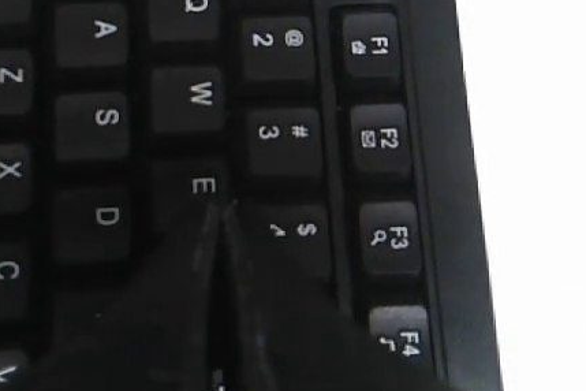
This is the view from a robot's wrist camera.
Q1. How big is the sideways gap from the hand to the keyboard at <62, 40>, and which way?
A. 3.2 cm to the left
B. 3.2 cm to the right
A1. A

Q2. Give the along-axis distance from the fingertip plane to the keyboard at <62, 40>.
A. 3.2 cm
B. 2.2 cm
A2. A

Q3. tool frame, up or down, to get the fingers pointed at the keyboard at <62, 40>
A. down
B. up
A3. B

